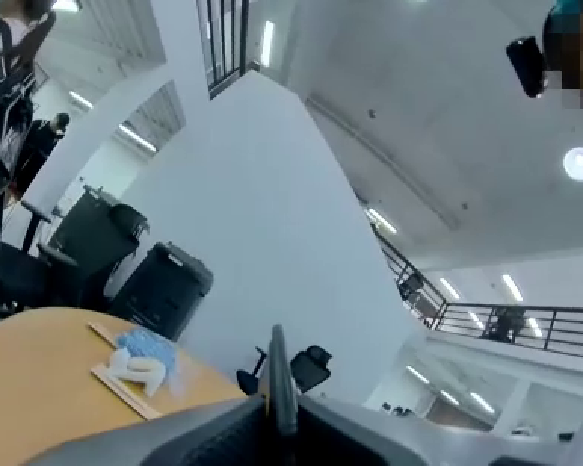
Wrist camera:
Tell me the distance from the camera to point 251,200. Give it in centimetres. 254
Please report the distance between the lens and point 419,215. Give it in centimetres. 662
I want to know how far point 320,394 is from point 251,200. Give it in centimetres. 234
is the camera less than 100 cm away from point 319,279
Write 1 for yes and 0 for no. 0
